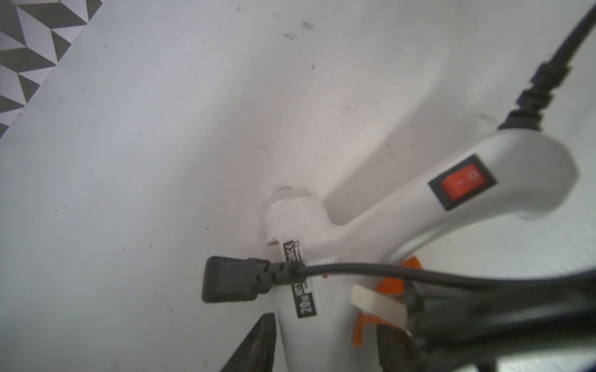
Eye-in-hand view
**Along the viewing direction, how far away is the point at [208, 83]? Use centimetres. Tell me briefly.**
Relative to the camera, the point at [208, 83] sits at a depth of 16 cm.

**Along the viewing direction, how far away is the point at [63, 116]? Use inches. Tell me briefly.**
Measured from the camera, the point at [63, 116] is 8 in away.

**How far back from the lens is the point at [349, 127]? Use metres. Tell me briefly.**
From where the picture was taken, the point at [349, 127] is about 0.12 m away.

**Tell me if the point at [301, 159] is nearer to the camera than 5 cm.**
No.

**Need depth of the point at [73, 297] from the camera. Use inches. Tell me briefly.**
The range from the camera to the point at [73, 297] is 6 in.

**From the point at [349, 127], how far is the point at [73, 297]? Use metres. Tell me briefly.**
Straight-line distance, the point at [349, 127] to the point at [73, 297]: 0.22 m.

